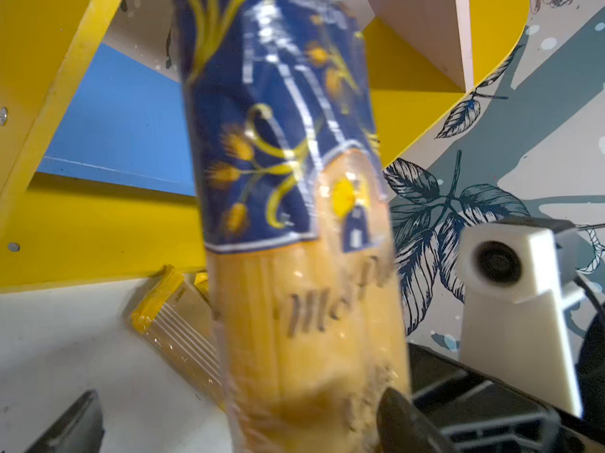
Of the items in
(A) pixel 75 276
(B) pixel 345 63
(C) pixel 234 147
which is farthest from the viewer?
(A) pixel 75 276

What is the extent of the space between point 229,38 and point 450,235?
2.097 feet

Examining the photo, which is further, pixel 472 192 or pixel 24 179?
pixel 472 192

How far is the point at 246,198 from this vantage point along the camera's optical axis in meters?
0.082

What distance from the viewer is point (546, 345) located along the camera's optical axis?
18.0 cm

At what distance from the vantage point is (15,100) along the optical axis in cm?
15.8

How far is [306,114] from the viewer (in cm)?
8.9

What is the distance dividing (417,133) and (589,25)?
278 millimetres

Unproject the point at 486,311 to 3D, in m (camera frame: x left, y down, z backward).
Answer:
(-0.093, 0.041, -0.197)

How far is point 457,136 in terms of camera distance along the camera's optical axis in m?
0.638

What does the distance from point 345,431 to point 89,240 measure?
0.321m

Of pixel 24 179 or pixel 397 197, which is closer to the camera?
pixel 24 179

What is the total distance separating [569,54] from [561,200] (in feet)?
0.674

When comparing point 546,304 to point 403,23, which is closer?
point 546,304

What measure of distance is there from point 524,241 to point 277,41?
14.3 centimetres

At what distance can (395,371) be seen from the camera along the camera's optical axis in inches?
5.00

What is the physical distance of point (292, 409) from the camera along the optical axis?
3.61 inches

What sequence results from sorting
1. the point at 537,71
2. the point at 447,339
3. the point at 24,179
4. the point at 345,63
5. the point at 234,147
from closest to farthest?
the point at 234,147, the point at 345,63, the point at 24,179, the point at 537,71, the point at 447,339

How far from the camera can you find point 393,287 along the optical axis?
123 mm

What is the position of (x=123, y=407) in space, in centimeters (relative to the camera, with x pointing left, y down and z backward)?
(15.2, 14.4, -25.8)

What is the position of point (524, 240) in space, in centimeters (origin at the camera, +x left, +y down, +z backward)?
(-9.6, 0.5, -17.0)

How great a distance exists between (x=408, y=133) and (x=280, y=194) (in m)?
0.521

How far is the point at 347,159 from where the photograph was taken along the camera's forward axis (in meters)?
0.097
